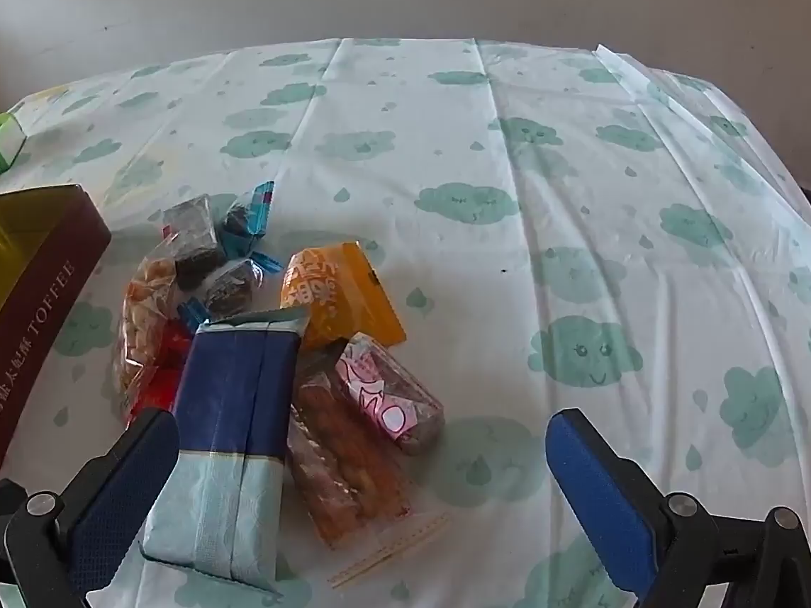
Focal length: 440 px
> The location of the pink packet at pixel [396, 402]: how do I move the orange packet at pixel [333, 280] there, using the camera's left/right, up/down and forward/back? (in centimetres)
2.8cm right; 4.9cm down; 4.7cm back
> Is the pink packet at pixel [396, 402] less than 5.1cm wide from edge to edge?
yes
